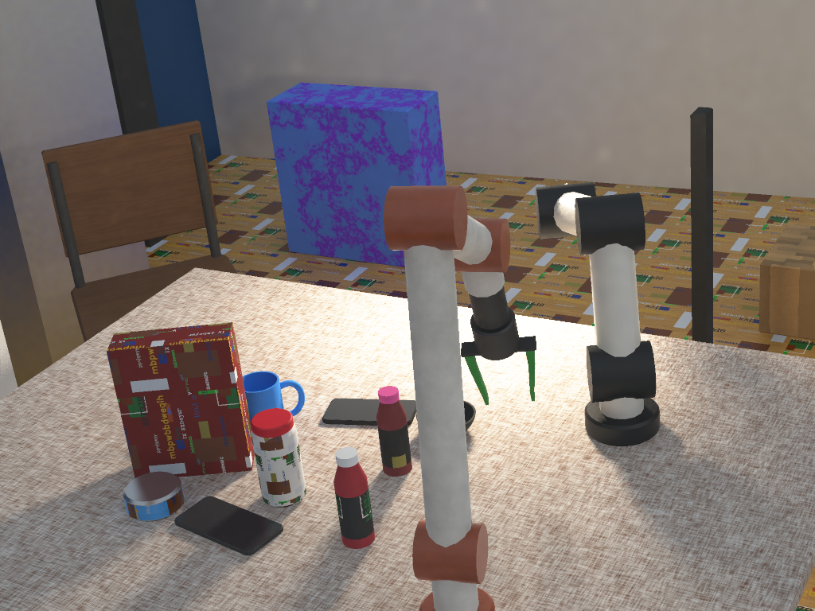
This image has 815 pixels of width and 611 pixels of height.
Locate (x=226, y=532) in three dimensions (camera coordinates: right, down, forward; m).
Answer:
(-0.252, 0.316, 1.855)

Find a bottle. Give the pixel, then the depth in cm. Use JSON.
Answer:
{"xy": [352, 500], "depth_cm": 177.1}

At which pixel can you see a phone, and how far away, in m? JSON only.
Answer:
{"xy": [361, 411], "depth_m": 2.117}

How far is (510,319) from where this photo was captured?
1815mm

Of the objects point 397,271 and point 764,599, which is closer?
point 764,599

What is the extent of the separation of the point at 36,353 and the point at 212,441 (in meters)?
2.156

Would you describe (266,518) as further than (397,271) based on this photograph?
No

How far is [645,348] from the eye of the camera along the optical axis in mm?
1940

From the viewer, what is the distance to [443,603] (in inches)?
62.65

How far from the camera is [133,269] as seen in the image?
4.226 metres

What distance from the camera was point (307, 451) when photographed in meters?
2.042

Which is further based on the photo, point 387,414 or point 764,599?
point 387,414

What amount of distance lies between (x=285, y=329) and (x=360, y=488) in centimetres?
70.6

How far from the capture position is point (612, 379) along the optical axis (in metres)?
1.929

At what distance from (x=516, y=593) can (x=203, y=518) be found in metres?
0.480

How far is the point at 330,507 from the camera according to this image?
1900 millimetres

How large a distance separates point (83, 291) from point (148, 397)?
1.736 m

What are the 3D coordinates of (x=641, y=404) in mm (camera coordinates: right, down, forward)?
(345, 147, 1972)

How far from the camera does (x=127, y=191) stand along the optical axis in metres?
3.581
